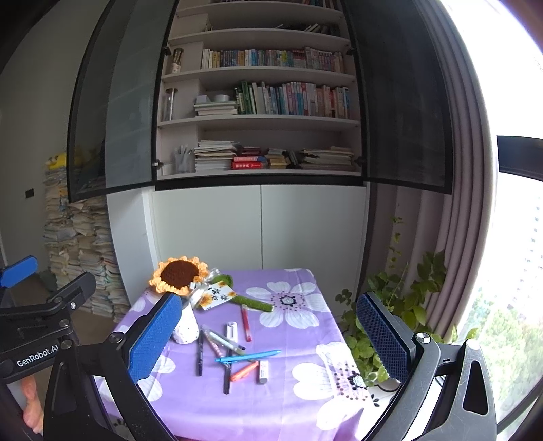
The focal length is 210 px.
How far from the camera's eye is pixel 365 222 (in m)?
0.988

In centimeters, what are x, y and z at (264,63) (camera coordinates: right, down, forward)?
(-3.0, -92.3, 87.0)

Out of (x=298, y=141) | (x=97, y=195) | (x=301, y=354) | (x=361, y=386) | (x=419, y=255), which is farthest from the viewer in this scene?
(x=298, y=141)

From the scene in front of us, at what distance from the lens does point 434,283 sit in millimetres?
557

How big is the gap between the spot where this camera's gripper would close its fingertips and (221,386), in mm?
320

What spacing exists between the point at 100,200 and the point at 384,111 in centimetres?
148.2

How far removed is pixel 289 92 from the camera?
0.920 metres

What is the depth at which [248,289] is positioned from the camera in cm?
65.4

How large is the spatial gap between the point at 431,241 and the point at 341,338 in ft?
1.734

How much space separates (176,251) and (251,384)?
2.591ft

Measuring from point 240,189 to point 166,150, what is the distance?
0.441 metres

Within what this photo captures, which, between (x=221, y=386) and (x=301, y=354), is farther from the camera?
(x=301, y=354)

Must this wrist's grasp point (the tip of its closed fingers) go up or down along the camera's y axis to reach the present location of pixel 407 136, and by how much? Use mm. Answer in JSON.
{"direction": "up", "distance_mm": 405}

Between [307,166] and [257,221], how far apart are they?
1.261 ft

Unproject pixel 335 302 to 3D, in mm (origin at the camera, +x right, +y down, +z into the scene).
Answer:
(379, 405, 1112)

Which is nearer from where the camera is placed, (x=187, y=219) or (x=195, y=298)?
(x=195, y=298)

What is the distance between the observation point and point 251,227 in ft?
3.122

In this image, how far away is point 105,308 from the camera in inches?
41.32

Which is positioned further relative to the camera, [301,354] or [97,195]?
[97,195]

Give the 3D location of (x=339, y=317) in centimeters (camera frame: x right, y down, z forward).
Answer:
(41.8, 51.4, 114.0)

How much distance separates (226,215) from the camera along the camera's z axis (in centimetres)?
92.6

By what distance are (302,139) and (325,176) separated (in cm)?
36.3

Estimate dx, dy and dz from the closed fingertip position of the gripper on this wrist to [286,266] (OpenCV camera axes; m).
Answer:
(0.083, 0.131, 0.890)

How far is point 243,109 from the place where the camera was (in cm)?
93.3

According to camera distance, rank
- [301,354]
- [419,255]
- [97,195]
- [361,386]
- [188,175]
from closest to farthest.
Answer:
[361,386], [301,354], [97,195], [419,255], [188,175]

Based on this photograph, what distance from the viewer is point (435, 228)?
0.601m

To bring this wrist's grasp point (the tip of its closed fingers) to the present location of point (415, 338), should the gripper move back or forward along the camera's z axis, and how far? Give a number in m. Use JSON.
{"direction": "back", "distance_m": 0.066}
